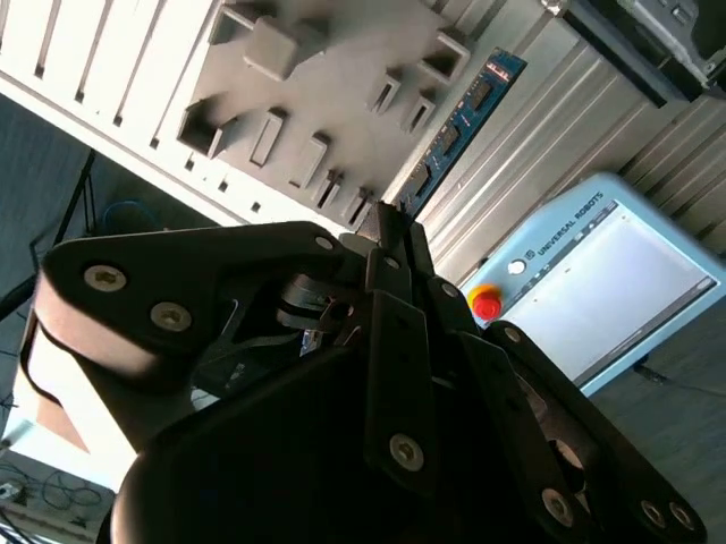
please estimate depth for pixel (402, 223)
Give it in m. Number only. 0.154
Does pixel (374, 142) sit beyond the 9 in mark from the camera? yes
